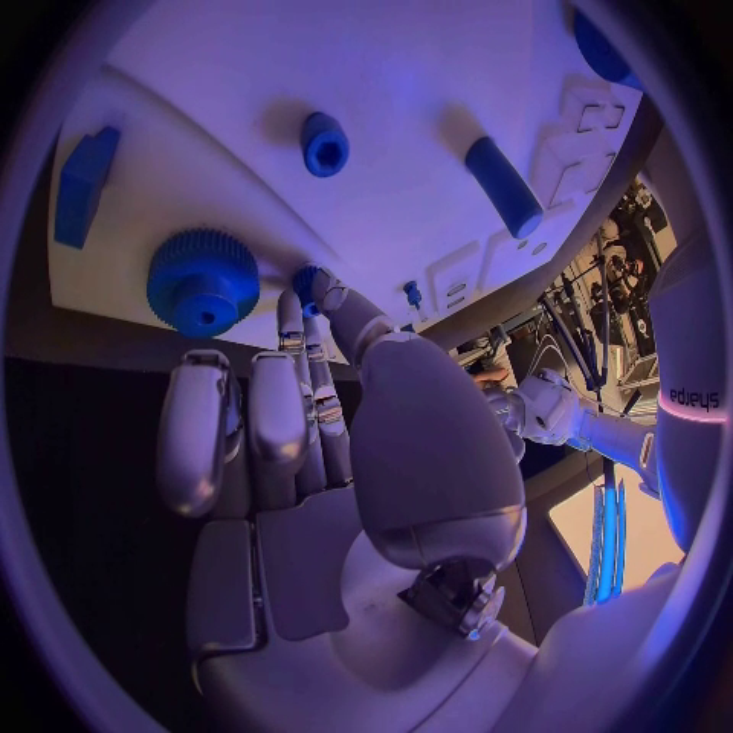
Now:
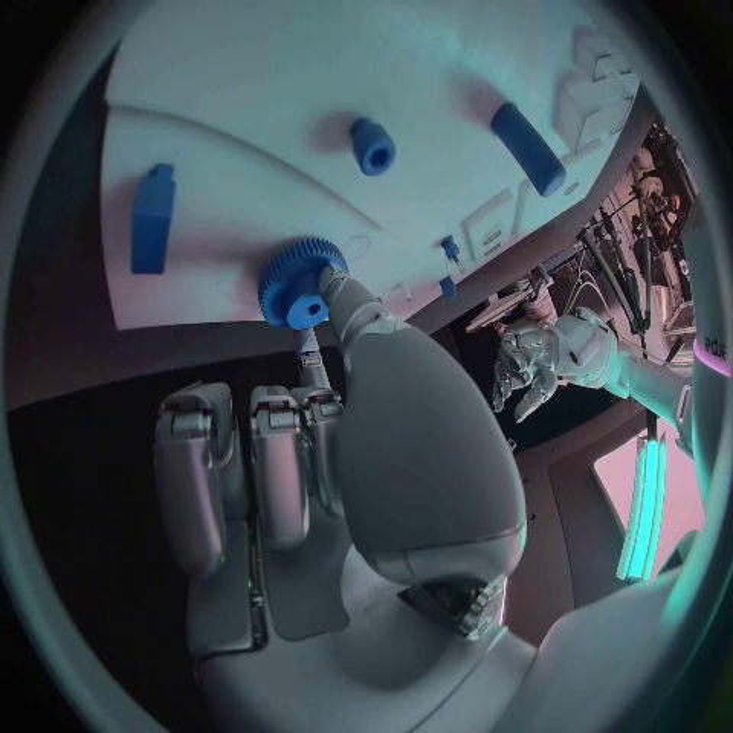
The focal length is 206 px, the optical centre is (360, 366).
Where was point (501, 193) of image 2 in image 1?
[469, 244]
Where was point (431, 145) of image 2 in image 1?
[400, 171]
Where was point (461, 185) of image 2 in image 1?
[430, 226]
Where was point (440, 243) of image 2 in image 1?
[403, 287]
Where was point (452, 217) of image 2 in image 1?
[418, 261]
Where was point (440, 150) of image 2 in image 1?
[410, 179]
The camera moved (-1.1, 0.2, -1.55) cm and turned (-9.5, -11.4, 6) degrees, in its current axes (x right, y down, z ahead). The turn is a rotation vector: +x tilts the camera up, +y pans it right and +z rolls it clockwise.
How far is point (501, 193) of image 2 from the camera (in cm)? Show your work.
Same point in image 1: (469, 244)
Lens distortion: too large to triangulate
Depth by eye ≈ 13.0 cm
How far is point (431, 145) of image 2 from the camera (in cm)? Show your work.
Same point in image 1: (400, 171)
Lens distortion: too large to triangulate
Depth by eye ≈ 7.5 cm
